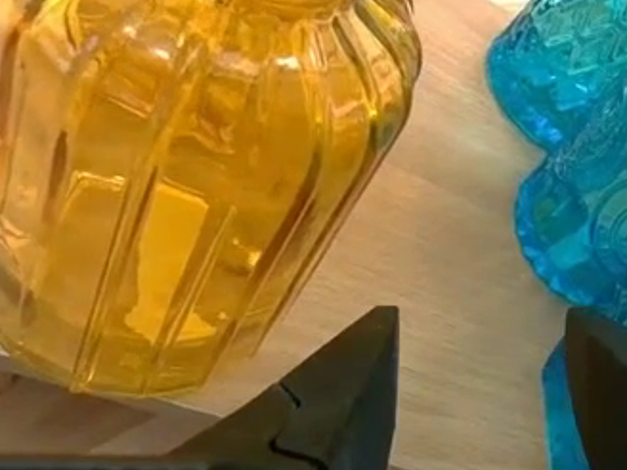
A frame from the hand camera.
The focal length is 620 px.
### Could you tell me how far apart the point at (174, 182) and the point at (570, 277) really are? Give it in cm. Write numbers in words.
thirteen centimetres

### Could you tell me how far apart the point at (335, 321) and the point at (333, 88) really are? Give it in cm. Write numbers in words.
nine centimetres

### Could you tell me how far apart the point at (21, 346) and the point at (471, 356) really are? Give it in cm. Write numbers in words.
eleven centimetres

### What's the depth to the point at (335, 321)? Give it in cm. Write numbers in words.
sixteen centimetres

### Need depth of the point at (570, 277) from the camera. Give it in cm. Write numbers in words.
eighteen centimetres

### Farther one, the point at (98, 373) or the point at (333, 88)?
the point at (98, 373)

